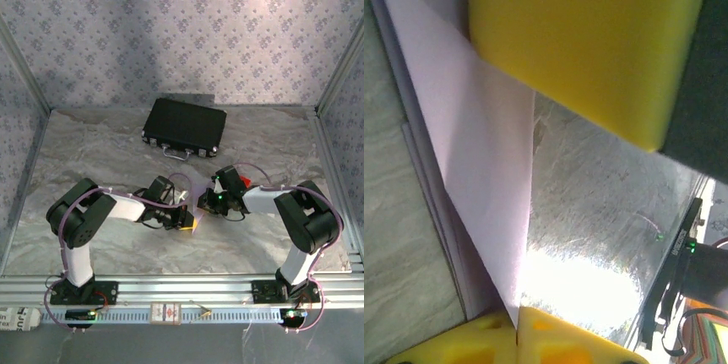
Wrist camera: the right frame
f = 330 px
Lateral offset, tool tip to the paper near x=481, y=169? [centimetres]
left by 0.8 cm
